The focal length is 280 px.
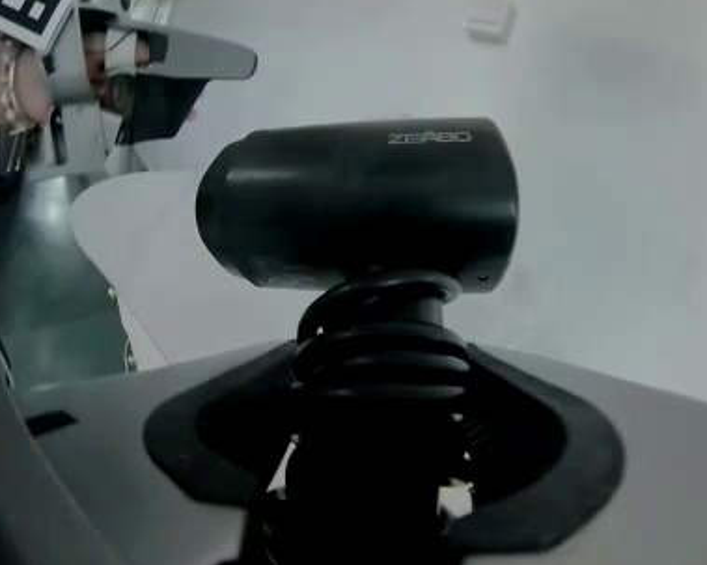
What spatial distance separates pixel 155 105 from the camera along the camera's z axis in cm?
18.0

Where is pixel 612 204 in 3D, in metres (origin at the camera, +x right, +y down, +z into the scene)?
(0.475, -0.119, 0.379)

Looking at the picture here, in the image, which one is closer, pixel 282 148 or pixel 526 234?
pixel 282 148

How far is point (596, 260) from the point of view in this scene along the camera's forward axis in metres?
0.425

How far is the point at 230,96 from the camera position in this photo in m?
1.086

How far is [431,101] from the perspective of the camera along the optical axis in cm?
54.6

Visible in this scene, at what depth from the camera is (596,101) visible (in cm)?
33.7

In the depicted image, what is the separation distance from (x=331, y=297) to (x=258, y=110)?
1154 mm

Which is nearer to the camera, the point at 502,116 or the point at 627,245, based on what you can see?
the point at 627,245

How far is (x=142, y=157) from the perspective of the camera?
1890 millimetres

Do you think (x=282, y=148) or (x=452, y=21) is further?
(x=452, y=21)

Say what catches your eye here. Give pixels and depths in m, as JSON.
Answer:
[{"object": "barrel", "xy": [362, 202], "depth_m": 0.099}]

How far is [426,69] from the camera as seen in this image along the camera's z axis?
530 mm

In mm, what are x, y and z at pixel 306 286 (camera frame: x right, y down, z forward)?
(-20, 2, 123)

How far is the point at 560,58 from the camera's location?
34.7 centimetres

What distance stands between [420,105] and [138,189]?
2.381 ft

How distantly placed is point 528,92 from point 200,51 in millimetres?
576

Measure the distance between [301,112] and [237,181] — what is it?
0.884 m
